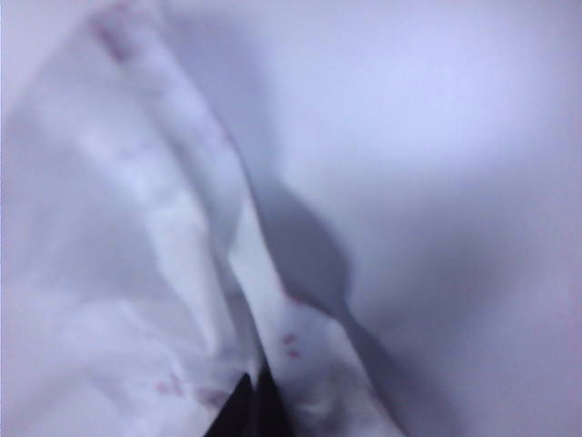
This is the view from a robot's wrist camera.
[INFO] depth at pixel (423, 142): 8.3 cm
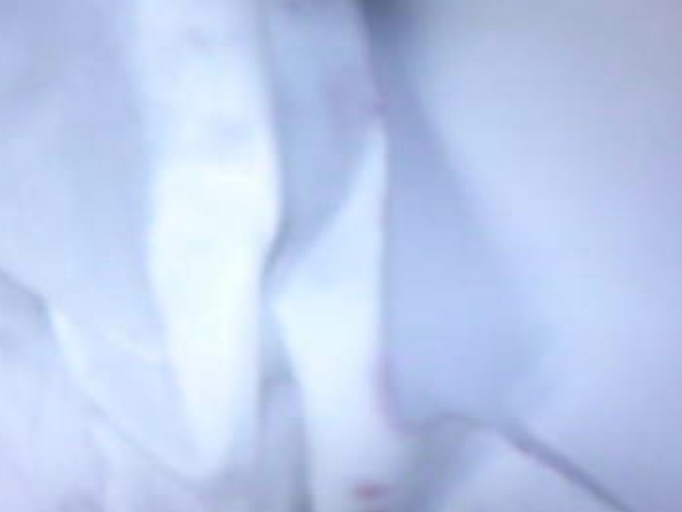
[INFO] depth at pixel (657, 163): 11.0 cm
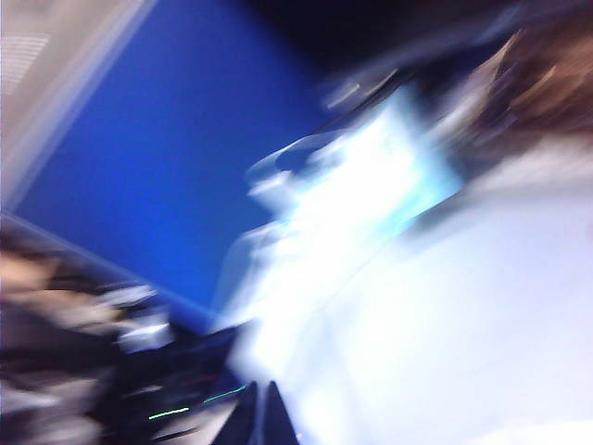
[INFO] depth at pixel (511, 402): 37.4 cm
